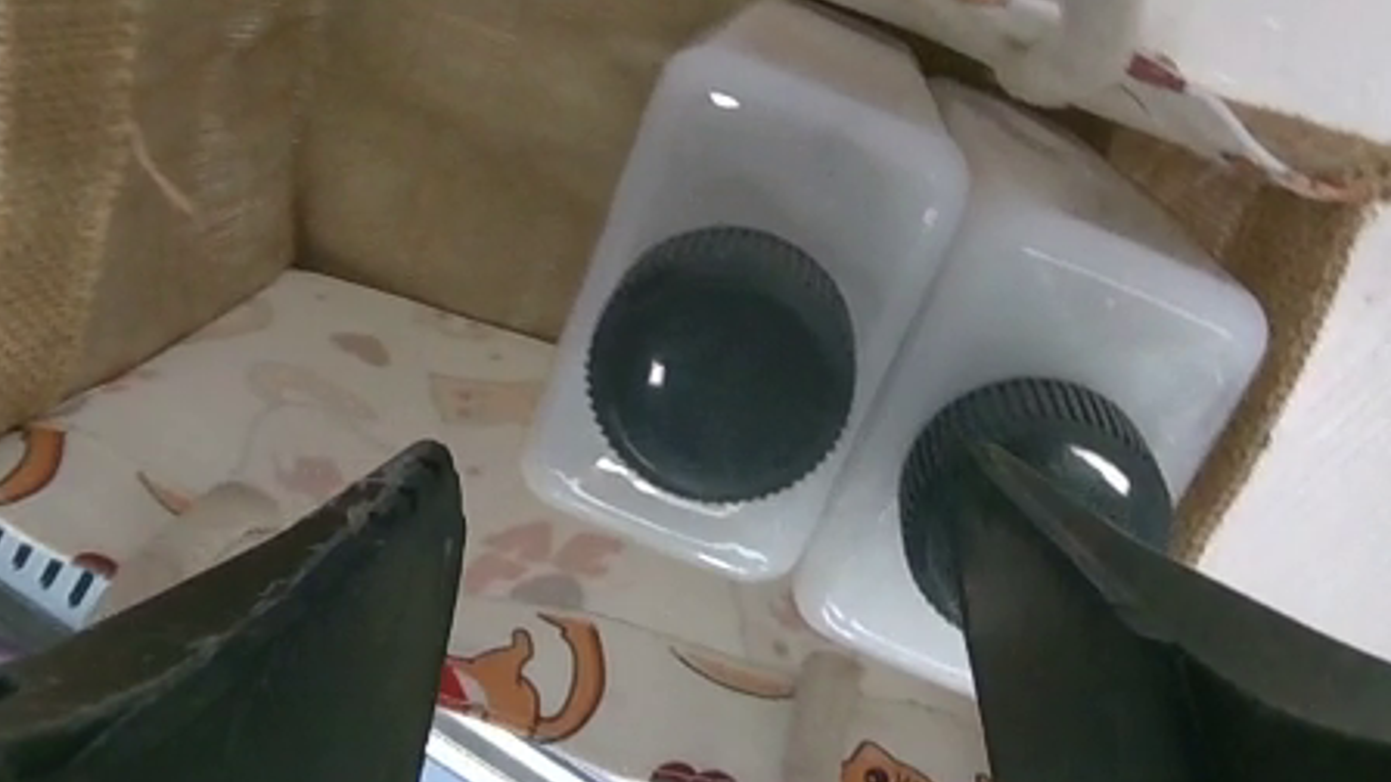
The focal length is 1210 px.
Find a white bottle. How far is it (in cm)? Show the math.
Pixel: (793, 193)
Opposite edges: (607, 224), (895, 347)
Span in pixels = √((895 − 607)² + (347 − 224)²) = 313 px
Real span ≈ 4.4 cm
Distance from the camera = focal length × real span ÷ span in pixels = 1210 × 4.4 ÷ 313 = 17.0 cm
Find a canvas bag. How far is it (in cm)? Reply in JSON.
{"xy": [284, 54], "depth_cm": 30.3}
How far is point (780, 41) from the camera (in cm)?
19.3
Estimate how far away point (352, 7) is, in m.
0.321
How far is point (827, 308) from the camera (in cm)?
15.2
